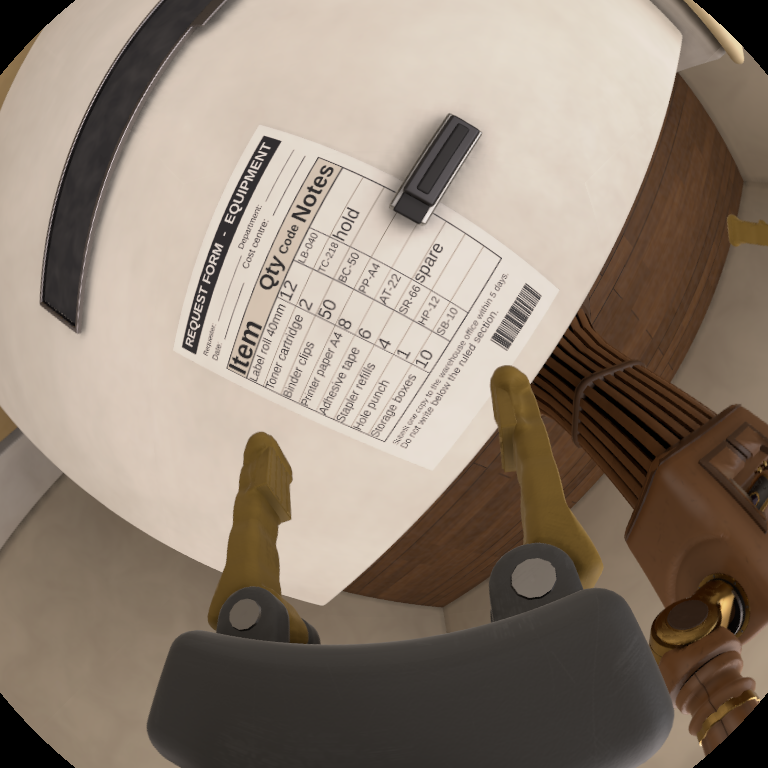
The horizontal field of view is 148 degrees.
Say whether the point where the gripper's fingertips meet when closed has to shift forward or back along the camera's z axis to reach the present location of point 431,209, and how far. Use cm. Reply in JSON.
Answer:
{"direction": "forward", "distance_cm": 12.0}

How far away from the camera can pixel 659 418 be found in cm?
40.3

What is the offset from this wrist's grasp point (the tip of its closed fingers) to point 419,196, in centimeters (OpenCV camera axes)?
(3.3, -19.4, 10.3)

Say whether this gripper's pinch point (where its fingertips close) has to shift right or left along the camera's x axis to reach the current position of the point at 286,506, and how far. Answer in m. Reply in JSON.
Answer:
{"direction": "left", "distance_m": 0.039}

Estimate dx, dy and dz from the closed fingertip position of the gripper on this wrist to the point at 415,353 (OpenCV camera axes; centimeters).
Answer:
(3.6, -5.4, 20.3)

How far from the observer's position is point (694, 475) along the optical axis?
254 mm

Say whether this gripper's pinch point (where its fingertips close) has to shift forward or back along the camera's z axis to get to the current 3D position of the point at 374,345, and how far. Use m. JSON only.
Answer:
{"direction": "forward", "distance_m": 0.197}

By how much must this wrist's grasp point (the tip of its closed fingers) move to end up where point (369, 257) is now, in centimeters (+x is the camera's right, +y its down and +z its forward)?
(-1.5, -15.1, 15.6)

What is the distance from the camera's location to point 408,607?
2.012 m

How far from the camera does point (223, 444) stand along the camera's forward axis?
389 mm

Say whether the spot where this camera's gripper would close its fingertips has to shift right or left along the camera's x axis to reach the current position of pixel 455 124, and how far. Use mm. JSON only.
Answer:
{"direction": "right", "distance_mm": 69}

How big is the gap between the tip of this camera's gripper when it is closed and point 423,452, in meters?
0.279

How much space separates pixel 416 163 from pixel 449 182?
0.124ft

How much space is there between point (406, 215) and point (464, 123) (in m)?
0.120

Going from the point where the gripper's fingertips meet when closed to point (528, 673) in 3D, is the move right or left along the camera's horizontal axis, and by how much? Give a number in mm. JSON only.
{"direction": "right", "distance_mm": 19}

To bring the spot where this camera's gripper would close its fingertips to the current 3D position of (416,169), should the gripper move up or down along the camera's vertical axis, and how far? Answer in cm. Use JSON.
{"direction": "up", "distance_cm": 22.0}

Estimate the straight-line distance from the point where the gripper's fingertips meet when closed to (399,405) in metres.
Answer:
0.232

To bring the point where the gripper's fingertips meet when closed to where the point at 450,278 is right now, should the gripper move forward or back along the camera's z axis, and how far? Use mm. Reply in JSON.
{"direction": "forward", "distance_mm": 167}

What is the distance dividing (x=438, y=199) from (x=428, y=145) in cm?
6.1

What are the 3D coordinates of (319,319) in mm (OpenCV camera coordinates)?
(-71, -71, 317)
